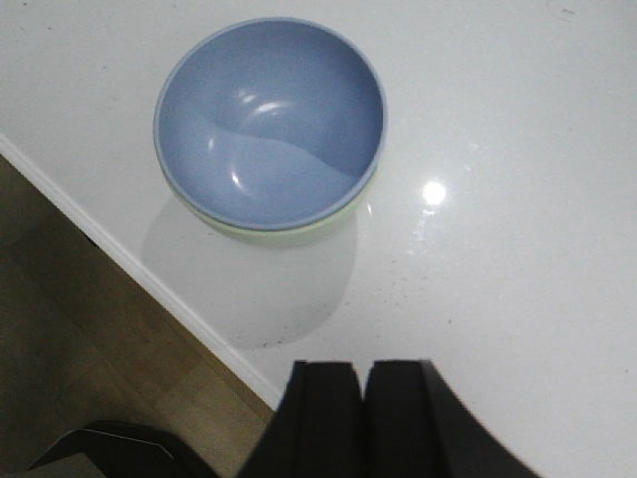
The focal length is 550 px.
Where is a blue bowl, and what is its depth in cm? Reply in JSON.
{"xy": [271, 117], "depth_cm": 37.4}
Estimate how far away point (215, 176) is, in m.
0.35
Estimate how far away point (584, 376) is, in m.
0.34
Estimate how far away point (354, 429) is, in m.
0.09
